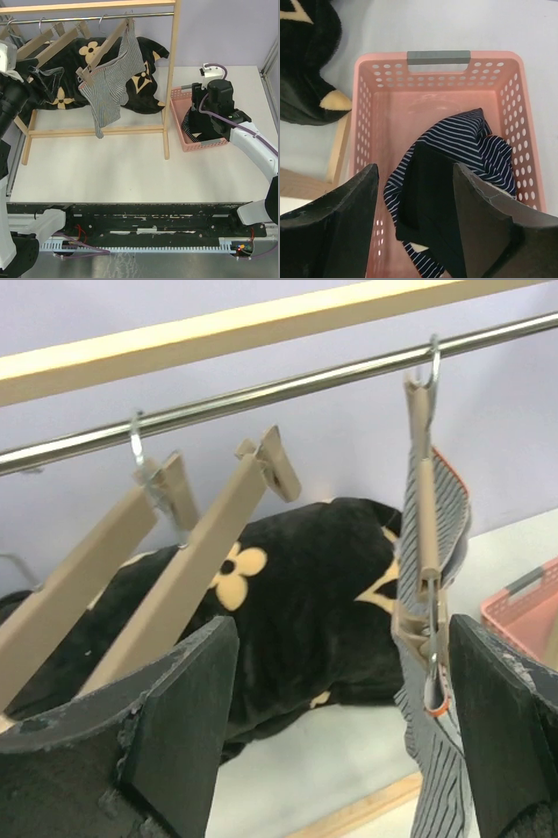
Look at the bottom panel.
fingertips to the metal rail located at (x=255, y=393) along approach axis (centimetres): 13.5
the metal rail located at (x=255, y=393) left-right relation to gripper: left
